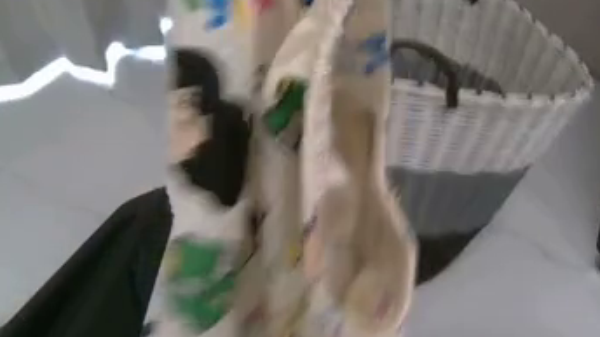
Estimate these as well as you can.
Q: Give me the depth of the spot at (x=565, y=88). Give it in m.
A: 0.799 m
Q: What's the distance to the spot at (x=461, y=281) from the camera position (m)?
A: 1.027 m
Q: Estimate the distance that separates the spot at (x=421, y=105) and the spot at (x=527, y=281). Give it in m.
A: 0.506 m
Q: Tell me how far into the scene the spot at (x=539, y=130) sits, measured from the camera. Give it in m.
A: 0.762 m
